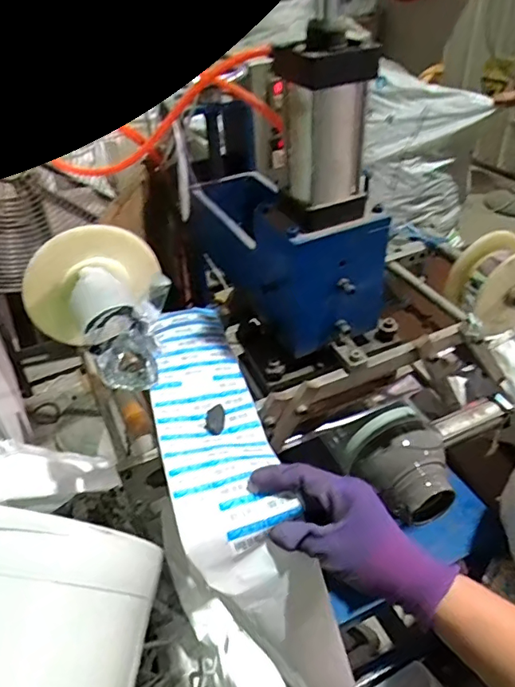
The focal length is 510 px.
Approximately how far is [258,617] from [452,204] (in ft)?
8.41

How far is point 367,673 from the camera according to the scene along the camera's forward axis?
1.20m

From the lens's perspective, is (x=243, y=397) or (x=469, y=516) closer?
(x=243, y=397)

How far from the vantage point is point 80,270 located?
1.678 feet

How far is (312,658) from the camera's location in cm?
51.7

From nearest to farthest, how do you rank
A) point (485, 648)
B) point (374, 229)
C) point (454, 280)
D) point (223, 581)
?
point (485, 648) < point (223, 581) < point (374, 229) < point (454, 280)

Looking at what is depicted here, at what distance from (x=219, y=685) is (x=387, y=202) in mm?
2381

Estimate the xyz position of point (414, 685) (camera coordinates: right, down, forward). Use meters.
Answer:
(0.364, 0.795, 1.192)

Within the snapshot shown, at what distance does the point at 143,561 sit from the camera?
24.4cm

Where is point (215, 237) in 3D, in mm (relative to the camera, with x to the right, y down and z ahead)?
(-63, -160, 769)

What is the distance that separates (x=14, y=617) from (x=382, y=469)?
23.87 inches

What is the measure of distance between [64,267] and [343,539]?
36.3cm

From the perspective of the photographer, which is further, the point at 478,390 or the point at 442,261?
the point at 478,390

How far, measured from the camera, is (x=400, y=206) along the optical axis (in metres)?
2.65

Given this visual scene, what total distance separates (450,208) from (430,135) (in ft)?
1.48

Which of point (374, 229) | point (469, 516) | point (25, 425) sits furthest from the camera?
point (25, 425)

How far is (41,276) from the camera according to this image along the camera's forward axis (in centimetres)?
50.7

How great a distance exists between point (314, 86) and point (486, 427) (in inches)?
34.55

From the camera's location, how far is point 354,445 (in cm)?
77.0

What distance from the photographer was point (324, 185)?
532mm

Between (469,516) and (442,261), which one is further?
(469,516)

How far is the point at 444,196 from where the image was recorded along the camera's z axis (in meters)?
2.56

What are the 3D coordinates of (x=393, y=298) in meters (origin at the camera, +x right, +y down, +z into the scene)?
(0.235, -0.078, 0.886)
